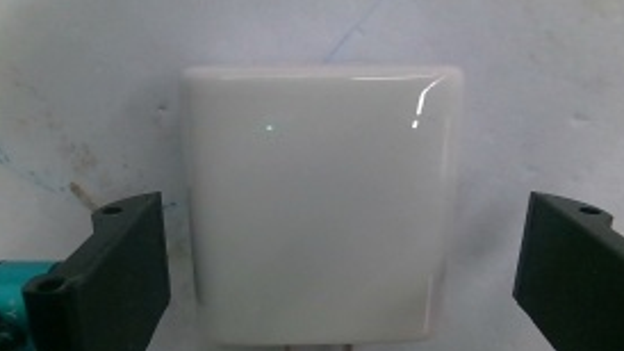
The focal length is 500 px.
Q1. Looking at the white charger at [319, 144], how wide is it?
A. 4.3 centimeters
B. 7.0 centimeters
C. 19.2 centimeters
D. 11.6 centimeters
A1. A

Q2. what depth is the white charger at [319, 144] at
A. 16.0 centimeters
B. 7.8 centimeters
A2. B

